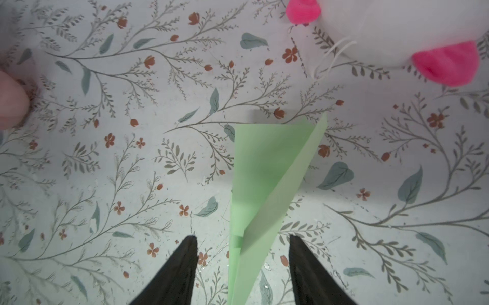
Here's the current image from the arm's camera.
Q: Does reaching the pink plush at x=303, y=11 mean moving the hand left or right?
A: Right.
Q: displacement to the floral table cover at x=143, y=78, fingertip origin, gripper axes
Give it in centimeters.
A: Left by 12.2 cm, up by 6.4 cm, forward by 16.7 cm.
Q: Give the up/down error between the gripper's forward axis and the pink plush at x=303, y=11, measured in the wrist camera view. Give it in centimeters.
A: Up by 12.0 cm.
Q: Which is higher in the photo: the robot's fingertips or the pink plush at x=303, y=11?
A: The pink plush at x=303, y=11.
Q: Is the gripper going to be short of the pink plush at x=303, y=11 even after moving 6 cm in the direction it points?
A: Yes.
